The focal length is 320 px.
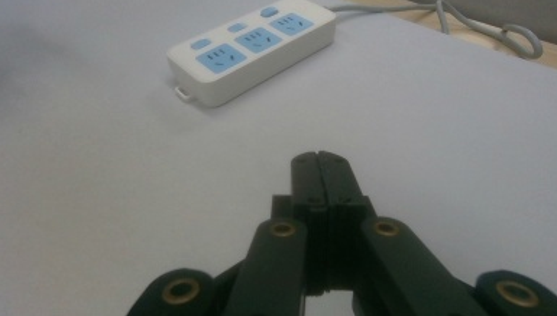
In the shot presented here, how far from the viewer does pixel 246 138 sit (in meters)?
0.257

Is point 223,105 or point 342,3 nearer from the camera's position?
point 223,105

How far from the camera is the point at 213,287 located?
0.192ft

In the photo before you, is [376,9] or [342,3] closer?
[376,9]

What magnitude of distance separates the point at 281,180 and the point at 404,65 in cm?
18.5

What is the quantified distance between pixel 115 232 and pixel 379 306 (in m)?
0.195

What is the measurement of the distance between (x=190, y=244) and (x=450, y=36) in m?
0.344

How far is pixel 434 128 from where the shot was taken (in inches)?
10.11

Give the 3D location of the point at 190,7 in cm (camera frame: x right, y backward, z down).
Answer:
(-11.2, -40.3, -19.2)

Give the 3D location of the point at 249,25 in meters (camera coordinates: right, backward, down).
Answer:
(-0.029, -0.314, -0.132)

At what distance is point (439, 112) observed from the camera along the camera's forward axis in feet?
0.882

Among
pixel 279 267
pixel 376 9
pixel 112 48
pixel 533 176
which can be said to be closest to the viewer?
pixel 279 267

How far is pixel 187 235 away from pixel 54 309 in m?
0.080

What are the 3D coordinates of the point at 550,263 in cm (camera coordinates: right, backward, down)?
(16.6, -18.5, 6.4)

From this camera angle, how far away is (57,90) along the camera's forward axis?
304 mm

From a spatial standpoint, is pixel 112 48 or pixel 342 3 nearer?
pixel 112 48

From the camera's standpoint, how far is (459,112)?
268 mm

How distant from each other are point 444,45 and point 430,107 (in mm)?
109

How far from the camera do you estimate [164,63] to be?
32.7 cm

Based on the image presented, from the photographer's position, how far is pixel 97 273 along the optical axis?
192mm

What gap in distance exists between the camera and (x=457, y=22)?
1.339ft

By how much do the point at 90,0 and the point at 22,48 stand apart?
0.382 ft

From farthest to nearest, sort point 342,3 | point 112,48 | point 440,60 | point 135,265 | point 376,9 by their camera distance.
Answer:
point 342,3 > point 376,9 > point 112,48 > point 440,60 > point 135,265
